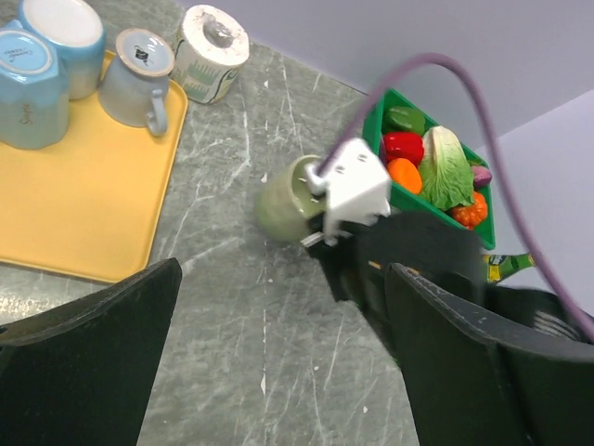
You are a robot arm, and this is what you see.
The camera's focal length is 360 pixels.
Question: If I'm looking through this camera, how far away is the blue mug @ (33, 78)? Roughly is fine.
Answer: 333 mm

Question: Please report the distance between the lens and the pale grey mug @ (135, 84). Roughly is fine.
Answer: 429 mm

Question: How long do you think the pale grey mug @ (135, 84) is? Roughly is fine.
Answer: 120 mm

